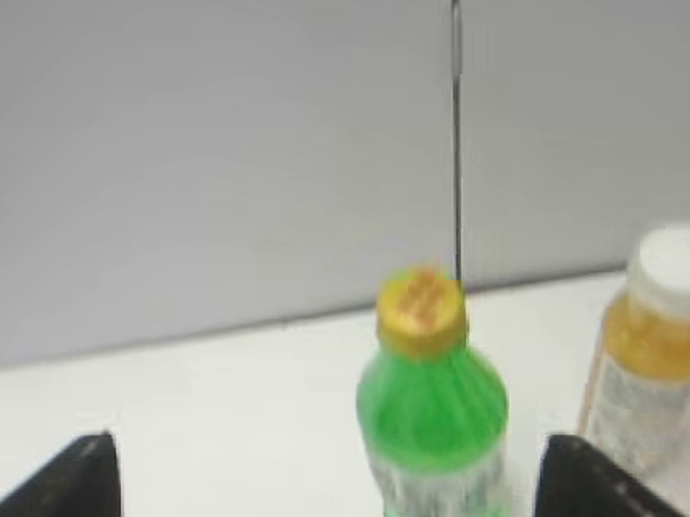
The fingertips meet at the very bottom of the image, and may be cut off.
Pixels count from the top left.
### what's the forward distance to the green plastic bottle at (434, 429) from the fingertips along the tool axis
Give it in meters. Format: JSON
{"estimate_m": 0.168}

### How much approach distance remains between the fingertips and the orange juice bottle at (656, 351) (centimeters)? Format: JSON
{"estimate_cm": 22.4}

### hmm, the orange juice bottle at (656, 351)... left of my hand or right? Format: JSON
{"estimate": "right"}

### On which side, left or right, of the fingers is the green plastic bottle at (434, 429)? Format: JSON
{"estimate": "right"}

